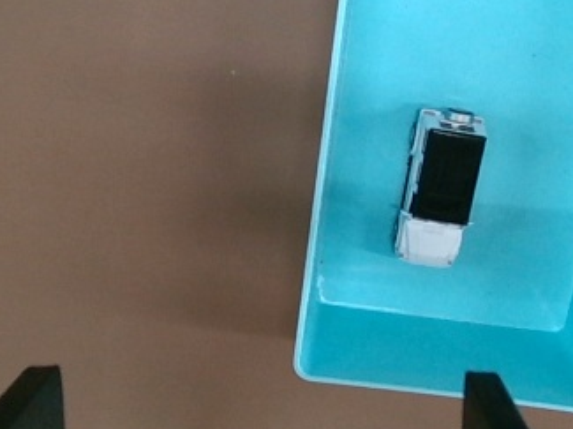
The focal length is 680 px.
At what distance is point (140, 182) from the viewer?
0.57 meters

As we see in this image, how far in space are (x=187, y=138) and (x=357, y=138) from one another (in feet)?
0.45

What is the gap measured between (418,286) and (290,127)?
17.6cm

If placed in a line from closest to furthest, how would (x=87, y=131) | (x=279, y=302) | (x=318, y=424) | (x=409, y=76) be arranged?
(x=409, y=76) → (x=87, y=131) → (x=279, y=302) → (x=318, y=424)

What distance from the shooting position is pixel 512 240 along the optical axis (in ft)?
1.87

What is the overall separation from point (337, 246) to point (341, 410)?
160mm

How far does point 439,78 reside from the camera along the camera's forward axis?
0.53 metres

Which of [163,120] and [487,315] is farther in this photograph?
[487,315]

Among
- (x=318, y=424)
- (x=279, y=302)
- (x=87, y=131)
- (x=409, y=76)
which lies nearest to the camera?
(x=409, y=76)

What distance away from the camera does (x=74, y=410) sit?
2.150ft

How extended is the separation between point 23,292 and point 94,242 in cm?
8.2

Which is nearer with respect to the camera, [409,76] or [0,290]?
[409,76]

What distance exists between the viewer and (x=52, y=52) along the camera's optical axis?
1.776 feet

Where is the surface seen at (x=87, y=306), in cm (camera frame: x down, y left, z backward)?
(7.9, 17.4, -61.8)

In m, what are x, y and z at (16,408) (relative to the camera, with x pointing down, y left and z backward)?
(0.037, 0.051, -0.136)

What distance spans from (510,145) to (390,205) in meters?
0.11

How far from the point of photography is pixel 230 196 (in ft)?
1.88

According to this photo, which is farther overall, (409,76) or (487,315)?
(487,315)

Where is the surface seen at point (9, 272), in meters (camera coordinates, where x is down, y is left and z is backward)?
(0.049, 0.240, -0.611)

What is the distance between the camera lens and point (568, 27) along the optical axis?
1.652 feet

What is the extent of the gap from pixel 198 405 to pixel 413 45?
0.37 m

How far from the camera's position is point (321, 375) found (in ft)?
1.68

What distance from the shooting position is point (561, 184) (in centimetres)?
54.8
